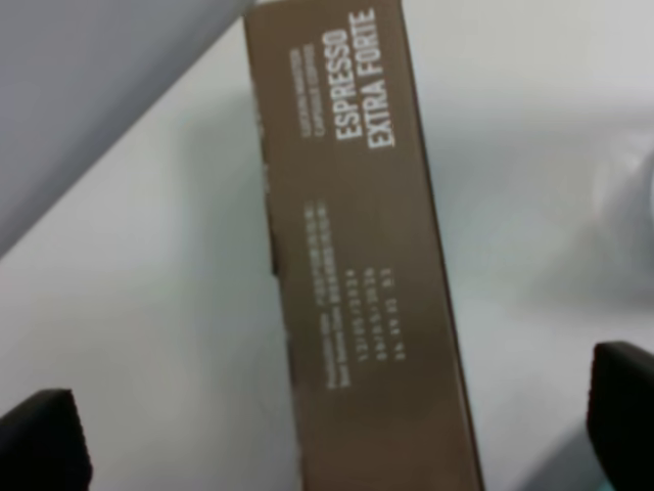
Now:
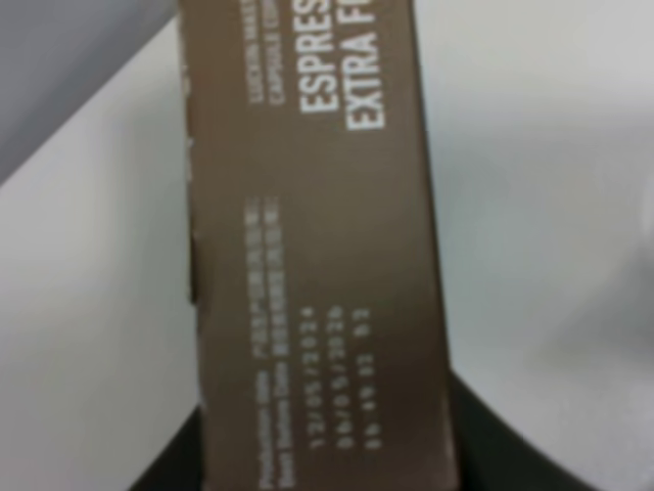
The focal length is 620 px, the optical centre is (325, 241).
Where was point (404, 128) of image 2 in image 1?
[405, 145]
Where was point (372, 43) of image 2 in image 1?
[382, 87]
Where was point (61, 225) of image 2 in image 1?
[134, 218]
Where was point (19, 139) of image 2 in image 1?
[95, 149]
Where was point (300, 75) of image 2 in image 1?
[335, 114]
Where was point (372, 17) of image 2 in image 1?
[381, 69]
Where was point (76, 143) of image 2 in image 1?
[142, 151]
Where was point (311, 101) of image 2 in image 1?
[343, 131]
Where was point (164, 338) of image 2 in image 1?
[221, 305]
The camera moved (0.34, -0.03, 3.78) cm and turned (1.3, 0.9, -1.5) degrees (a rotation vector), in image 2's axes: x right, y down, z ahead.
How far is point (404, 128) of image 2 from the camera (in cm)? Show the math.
In image 1: (405, 145)
Lens distortion: small
Without the rotation = (405, 145) rotated by (-1.3, -0.9, 1.5) degrees = (397, 162)
Disparity in y = 162 - 128 = 34 px
Pixels from centre = 162 - 241 = -79 px
Depth = (focal length * move down - pixels from centre * move ahead) / disparity = (620 * (-0.03) - (-79) * 3.78) / 34 = (-18.6 - (-298.62)) / 34 = 280.02 / 34 = 8.2 cm
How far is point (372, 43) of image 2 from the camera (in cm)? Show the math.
In image 1: (382, 87)
Lens distortion: small
Without the rotation = (382, 87) rotated by (-1.3, -0.9, 1.5) degrees = (376, 103)
Disparity in y = 103 - 43 = 60 px
Pixels from centre = 103 - 241 = -138 px
Depth = (focal length * move down - pixels from centre * move ahead) / disparity = (620 * (-0.03) - (-138) * 3.78) / 60 = (-18.6 - (-521.64)) / 60 = 503.04 / 60 = 8.4 cm
